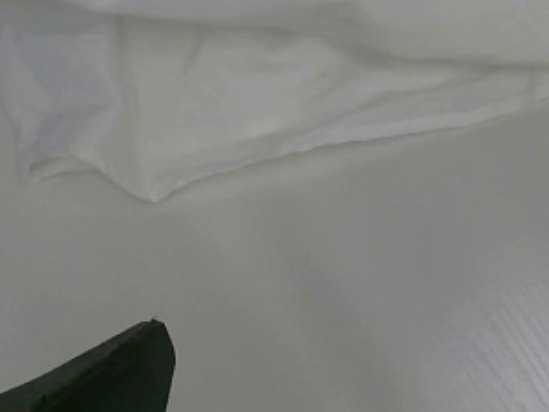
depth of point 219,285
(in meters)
0.374 m

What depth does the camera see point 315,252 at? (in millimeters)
368 mm

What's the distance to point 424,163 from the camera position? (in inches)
14.5 in

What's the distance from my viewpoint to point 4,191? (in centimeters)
41.0 cm

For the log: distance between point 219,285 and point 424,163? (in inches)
4.8 in

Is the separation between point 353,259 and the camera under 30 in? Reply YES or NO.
YES

